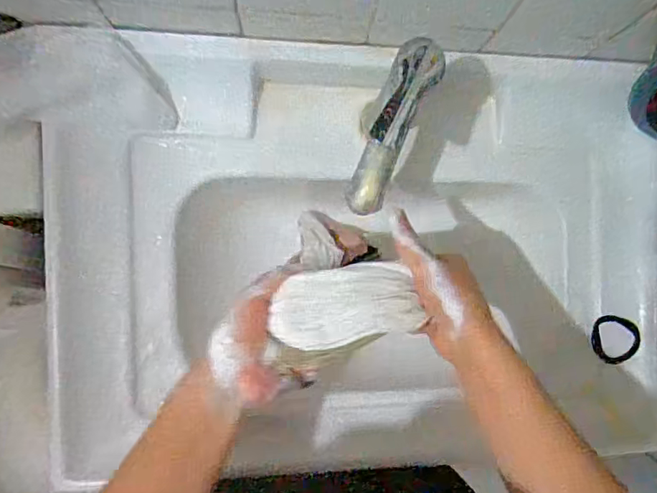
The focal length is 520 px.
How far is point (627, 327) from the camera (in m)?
0.55
